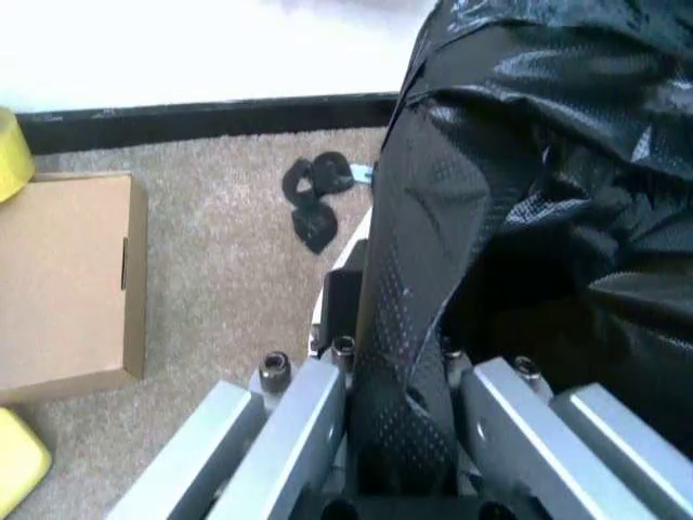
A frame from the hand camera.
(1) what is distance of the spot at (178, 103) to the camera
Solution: 48.6 cm
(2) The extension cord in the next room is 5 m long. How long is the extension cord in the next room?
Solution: The extension cord in the next room is 5 m long.
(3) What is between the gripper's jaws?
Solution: Black textured plastic
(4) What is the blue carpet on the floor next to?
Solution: The carpet is beige-grey rather than blue, and it runs up to a black strip along the bottom of the white wall.
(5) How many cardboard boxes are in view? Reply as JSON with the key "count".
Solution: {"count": 1}
